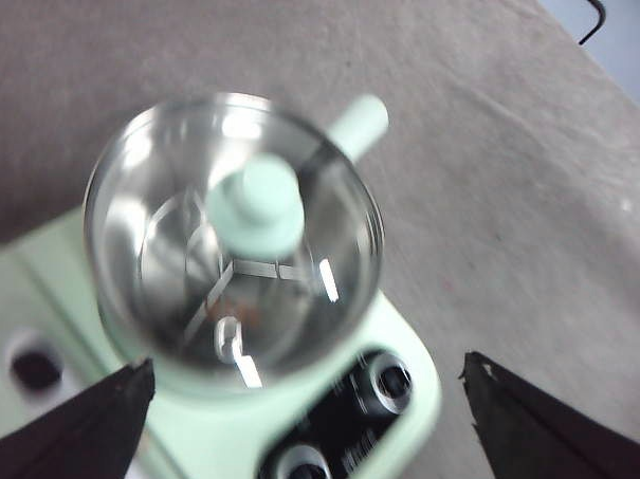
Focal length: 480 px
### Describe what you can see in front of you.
A shiny metal pot with a pale green handle and a pale green knobbed piece sits on a pale green toy-like stove with a black control panel, on a grey surface, with dark gripper fingers at the bottom edge.

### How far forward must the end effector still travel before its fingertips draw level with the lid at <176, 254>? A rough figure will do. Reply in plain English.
The forward offset of the lid at <176, 254> from the gripper's fingertips along the approach axis is 133 millimeters.

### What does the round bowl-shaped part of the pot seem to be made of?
It seems to be made of shiny metal, such as stainless steel.

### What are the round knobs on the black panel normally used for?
They are normally turned to adjust the settings of an appliance.

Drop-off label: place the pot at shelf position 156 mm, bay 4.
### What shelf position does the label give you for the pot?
156 mm

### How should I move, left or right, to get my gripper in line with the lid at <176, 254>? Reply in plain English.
The lid at <176, 254> is positioned to the gripper's left.

